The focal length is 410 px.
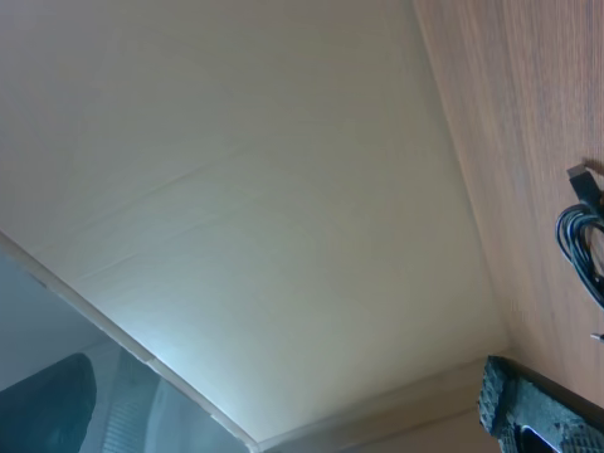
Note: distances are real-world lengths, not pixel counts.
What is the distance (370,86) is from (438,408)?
85.9cm

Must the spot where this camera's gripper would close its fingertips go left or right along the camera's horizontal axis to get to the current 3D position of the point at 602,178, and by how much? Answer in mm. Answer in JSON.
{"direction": "right", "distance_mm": 221}

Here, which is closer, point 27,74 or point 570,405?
point 570,405

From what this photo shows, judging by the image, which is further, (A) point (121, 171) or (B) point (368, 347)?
(B) point (368, 347)

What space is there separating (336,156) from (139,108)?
0.306 metres

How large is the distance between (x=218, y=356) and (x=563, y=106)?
0.837 m

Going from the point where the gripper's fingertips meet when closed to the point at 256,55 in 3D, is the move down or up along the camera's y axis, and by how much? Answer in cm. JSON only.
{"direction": "up", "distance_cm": 26.7}

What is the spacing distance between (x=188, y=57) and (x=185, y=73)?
0.022m

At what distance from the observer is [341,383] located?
1.058m

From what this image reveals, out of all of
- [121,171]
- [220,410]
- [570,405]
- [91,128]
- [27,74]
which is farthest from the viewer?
[220,410]

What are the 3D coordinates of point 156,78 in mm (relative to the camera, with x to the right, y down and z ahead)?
(-200, -203, 555)

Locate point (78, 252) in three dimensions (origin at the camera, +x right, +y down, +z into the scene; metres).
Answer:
(-0.397, 0.046, 0.714)

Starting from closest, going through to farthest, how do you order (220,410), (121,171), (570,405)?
(570,405) → (121,171) → (220,410)

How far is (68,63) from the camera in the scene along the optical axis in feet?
1.738

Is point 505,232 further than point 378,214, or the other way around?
point 378,214

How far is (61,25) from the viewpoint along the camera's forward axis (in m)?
0.503

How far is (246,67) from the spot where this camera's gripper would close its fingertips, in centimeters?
53.5

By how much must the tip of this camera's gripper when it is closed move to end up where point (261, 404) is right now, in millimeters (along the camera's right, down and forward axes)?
(-107, 437, 984)

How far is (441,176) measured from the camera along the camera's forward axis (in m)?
0.708

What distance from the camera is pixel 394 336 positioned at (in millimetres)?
965

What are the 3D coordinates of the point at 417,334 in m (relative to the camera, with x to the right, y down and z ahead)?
(0.271, 0.254, 0.968)

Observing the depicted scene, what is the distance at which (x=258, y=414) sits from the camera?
110.8 cm

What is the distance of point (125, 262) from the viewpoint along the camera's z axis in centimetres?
74.0

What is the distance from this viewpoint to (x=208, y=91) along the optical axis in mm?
574

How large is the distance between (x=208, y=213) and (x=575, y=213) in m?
0.527

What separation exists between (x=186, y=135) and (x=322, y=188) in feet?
0.773

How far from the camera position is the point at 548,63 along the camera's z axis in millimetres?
297
